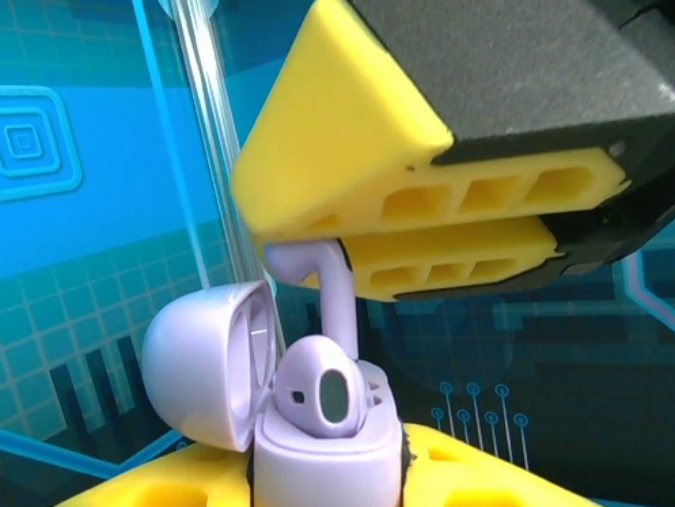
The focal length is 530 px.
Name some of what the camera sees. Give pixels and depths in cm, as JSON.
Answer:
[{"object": "lilac charging case", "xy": [327, 498], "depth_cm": 6.5}, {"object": "earbud", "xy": [321, 396], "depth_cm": 6.8}]

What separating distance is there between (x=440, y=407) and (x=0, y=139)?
610 mm

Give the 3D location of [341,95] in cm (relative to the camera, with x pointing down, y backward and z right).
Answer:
(-2.3, -7.9, 0.1)

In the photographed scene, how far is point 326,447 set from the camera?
6.5cm

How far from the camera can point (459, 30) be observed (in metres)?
0.077

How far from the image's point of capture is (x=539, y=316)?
61.9cm

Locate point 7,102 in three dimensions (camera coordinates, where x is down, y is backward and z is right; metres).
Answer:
(-0.156, -0.533, -0.341)

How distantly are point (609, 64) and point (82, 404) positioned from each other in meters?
0.621

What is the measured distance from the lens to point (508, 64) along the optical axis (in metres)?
0.075

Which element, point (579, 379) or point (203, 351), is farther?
point (579, 379)

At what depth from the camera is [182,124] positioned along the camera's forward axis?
2.398 ft

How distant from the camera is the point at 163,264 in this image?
0.682 m

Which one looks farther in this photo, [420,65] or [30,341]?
[30,341]

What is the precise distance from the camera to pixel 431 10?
7.8cm

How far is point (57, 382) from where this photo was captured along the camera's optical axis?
0.549 m

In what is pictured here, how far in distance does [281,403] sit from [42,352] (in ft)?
1.845

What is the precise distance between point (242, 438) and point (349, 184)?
0.128 feet

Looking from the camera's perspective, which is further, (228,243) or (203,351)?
(228,243)
